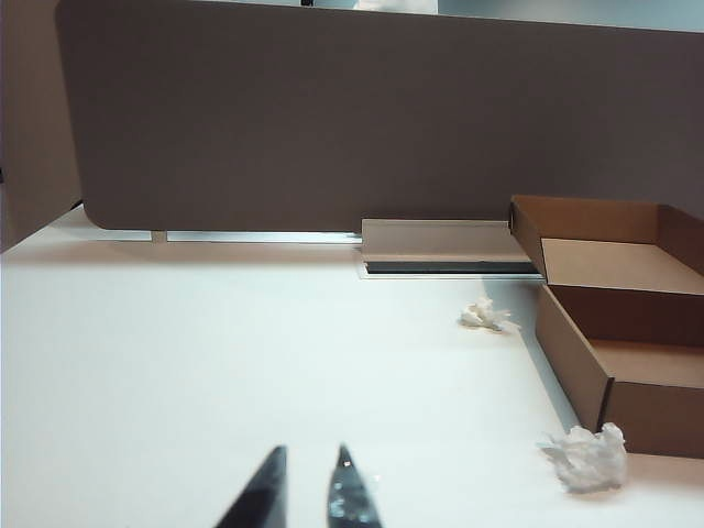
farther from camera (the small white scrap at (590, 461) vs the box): the box
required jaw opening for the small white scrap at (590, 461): 5.0 cm
